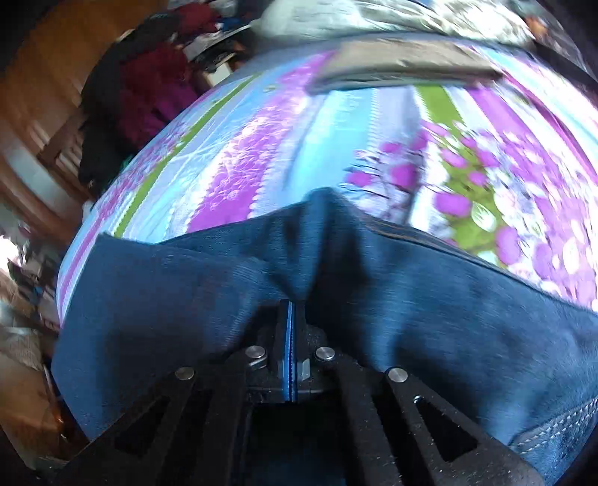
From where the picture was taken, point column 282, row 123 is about 27.3 cm away.
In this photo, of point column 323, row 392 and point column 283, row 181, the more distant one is point column 283, row 181.
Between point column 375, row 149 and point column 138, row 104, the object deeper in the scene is point column 138, row 104.
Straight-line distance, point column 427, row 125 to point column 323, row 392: 25.5 cm.
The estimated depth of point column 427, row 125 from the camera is 19.2 cm.
